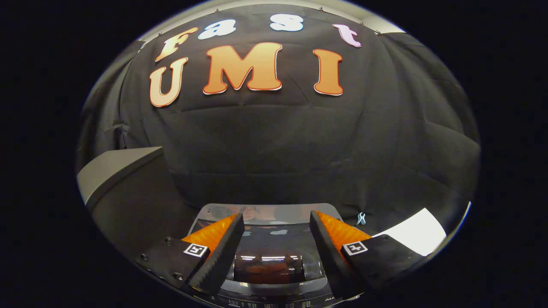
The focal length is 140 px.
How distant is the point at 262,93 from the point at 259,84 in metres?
0.052

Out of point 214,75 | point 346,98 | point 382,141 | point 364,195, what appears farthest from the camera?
point 364,195

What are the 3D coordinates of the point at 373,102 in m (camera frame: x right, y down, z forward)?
(0.545, -0.369, 0.592)

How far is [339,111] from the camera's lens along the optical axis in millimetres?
609

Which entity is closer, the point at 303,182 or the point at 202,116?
the point at 202,116

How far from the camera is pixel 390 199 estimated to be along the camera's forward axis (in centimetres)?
87.7

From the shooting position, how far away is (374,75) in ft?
1.714

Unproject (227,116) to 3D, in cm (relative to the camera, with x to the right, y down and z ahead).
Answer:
(-22.8, -22.7, 57.9)

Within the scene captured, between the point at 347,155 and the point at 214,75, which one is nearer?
the point at 214,75

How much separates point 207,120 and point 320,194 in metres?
0.781

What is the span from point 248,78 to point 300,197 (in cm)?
77.4

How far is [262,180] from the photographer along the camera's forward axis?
72.0 cm

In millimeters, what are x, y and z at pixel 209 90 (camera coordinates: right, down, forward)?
(-313, -366, 522)

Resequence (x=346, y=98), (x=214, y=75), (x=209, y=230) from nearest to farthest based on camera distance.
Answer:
(x=209, y=230), (x=214, y=75), (x=346, y=98)

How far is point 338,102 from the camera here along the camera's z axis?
590 millimetres

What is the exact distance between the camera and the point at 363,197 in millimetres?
878

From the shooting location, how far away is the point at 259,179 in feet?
2.351

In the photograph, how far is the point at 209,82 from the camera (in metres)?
0.503

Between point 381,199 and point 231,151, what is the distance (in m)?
1.176

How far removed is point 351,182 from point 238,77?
36.28 inches

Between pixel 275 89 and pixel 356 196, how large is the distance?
0.929 m

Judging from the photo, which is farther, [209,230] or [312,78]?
[312,78]

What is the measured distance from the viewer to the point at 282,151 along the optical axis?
0.665 m
